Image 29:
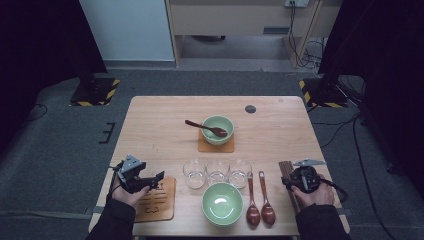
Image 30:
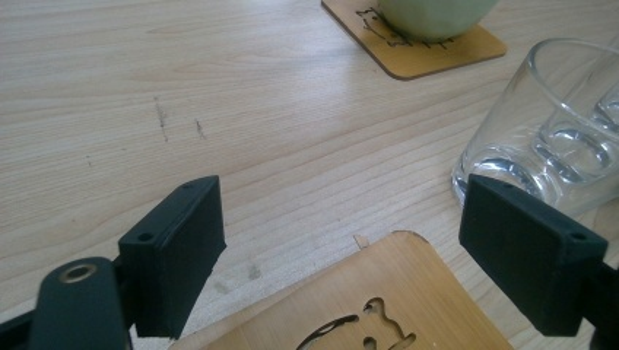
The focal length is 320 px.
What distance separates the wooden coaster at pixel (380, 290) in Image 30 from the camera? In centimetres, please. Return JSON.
{"estimate_cm": 14.8}

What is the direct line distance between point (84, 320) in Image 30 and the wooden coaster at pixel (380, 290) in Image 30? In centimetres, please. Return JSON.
{"estimate_cm": 12.4}

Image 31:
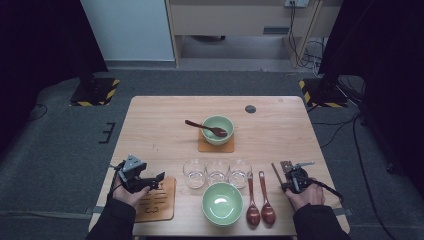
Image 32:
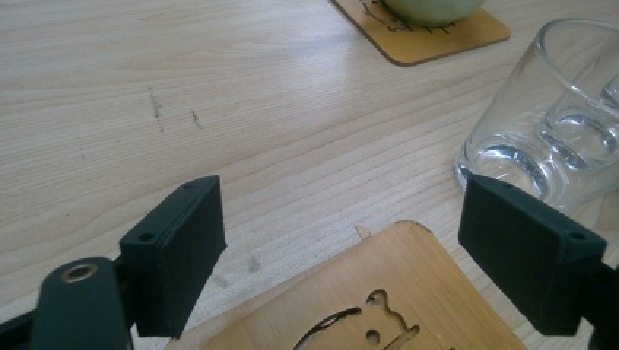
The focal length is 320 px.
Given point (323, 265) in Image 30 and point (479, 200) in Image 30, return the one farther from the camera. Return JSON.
{"estimate": "point (323, 265) in Image 30"}

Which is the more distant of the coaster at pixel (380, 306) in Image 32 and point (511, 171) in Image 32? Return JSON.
{"estimate": "point (511, 171) in Image 32"}

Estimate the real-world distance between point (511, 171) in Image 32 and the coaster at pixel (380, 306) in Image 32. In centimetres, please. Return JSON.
{"estimate_cm": 12.2}

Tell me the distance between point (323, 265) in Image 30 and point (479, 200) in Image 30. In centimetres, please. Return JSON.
{"estimate_cm": 9.0}

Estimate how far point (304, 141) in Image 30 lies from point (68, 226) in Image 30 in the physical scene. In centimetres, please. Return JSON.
{"estimate_cm": 13.6}

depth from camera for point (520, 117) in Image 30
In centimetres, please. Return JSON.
{"estimate_cm": 14.2}

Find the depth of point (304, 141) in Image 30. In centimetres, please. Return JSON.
{"estimate_cm": 20.7}

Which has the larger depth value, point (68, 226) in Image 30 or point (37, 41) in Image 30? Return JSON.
{"estimate": "point (37, 41) in Image 30"}

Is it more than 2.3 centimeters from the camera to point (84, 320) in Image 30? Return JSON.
{"estimate": true}

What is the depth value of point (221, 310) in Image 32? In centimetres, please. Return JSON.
{"estimate_cm": 13.9}

